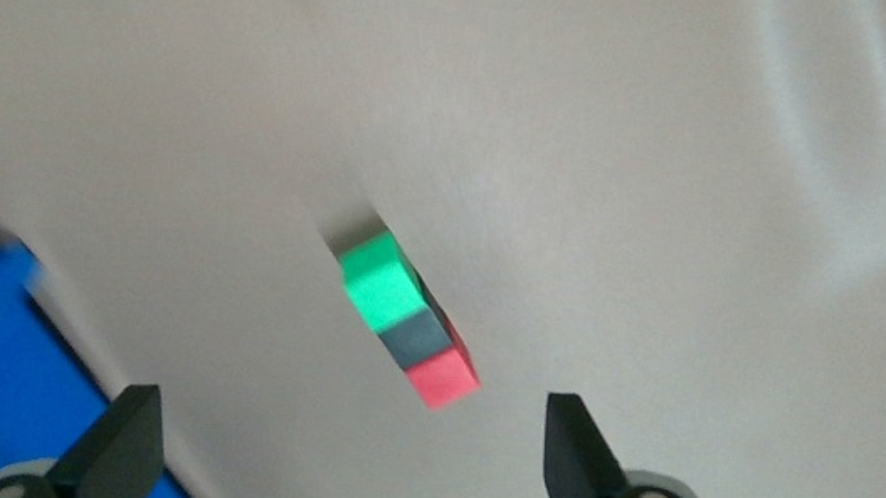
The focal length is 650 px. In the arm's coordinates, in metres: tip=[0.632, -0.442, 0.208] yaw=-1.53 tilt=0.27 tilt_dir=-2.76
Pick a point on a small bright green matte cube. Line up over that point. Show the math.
Small bright green matte cube: pixel (380, 280)
Where the gripper would land: (341, 173)
Gap right in the image ≈ 0.019 m
Gap up in the image ≈ -0.053 m
Image right, in the arm's axes = (cos(yaw), sin(yaw)) = (cos(-1.53), sin(-1.53)) = (0.041, -0.999)
Image up, in the arm's axes = (-sin(yaw), cos(yaw)) = (0.999, 0.041)
Move = gap right × image right + gap up × image up = 0.019 × (0.041, -0.999) + (-0.053) × (0.999, 0.041) = (-0.052, -0.021) m
Target = tip + move = (0.632, -0.442) + (-0.052, -0.021) = (0.580, -0.463) m
Length of the move = √((-0.052)² + (-0.021)²) = 0.056 m
Already lined up (within 0.02 m)? 0.056 ≥ 0.02, so no
